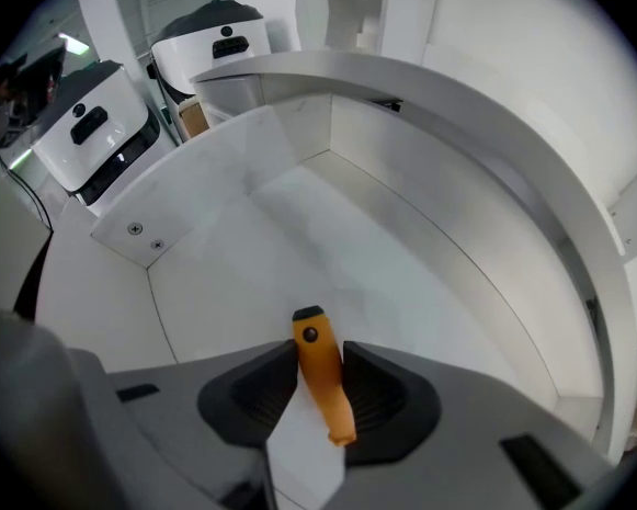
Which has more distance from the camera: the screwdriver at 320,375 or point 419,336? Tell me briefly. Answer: From the camera's viewpoint, the farther of point 419,336 and the screwdriver at 320,375 is point 419,336.
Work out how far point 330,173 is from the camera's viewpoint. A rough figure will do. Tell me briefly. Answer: Point 330,173 lies at roughly 195mm from the camera.
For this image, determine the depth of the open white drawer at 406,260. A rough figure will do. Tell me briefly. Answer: The open white drawer at 406,260 lies at roughly 152mm from the camera.
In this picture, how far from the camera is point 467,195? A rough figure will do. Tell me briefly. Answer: Point 467,195 sits 118mm from the camera.
